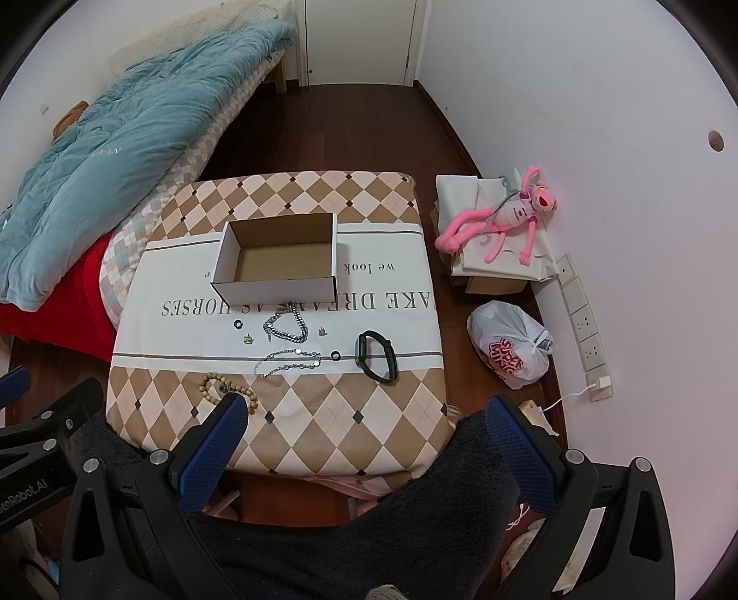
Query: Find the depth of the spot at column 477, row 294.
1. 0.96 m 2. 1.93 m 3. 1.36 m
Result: 1
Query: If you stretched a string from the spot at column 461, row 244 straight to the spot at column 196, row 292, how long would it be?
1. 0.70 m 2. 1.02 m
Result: 1
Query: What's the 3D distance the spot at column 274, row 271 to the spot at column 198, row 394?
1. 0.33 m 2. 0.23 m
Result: 2
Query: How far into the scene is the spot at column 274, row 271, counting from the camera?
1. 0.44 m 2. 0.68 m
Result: 1
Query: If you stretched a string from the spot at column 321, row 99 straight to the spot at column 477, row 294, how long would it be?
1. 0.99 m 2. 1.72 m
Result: 2
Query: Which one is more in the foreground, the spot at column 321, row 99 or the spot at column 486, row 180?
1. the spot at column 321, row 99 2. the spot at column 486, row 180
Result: 2
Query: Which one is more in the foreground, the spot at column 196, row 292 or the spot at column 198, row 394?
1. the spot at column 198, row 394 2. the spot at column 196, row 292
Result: 1
